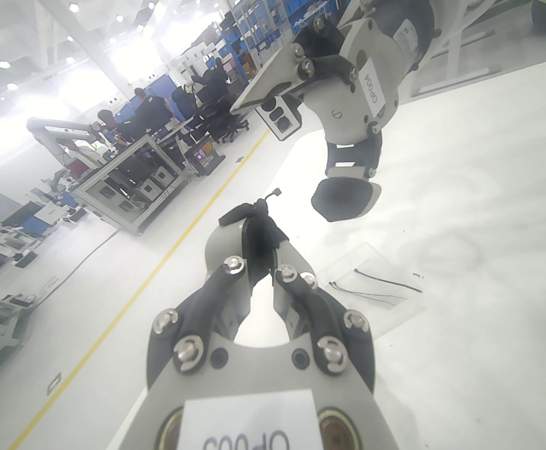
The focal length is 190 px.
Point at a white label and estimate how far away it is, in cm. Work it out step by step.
Location: (277, 421)
Edge pixels: (182, 419), (317, 419)
Span in pixels = 317 - 182 = 135 px
True span ≈ 3.3 cm
Depth = focal length × true span / span in pixels = 190 × 3.3 / 135 = 4.6 cm
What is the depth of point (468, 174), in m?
0.31
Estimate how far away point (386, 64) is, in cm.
13.8
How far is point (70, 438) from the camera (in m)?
1.21
